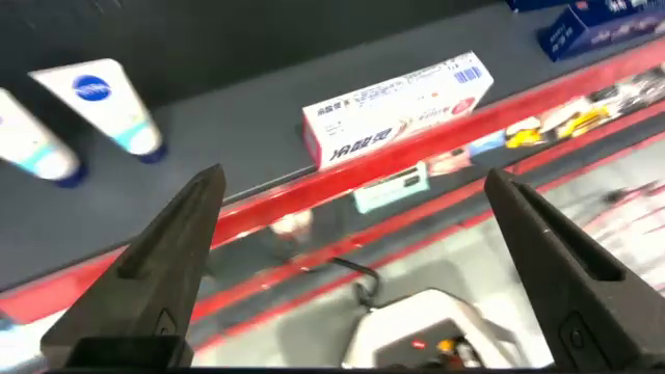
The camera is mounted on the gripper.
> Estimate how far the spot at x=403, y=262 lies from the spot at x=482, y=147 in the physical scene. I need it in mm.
Looks like 561 mm.
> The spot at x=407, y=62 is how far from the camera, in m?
It's 0.412 m away.
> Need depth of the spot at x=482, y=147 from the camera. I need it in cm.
81.5 cm, roughly.
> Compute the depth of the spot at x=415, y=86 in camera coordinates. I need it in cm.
That's 32.5 cm.
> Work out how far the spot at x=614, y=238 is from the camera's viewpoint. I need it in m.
About 1.343 m from the camera.
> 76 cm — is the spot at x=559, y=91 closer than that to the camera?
yes
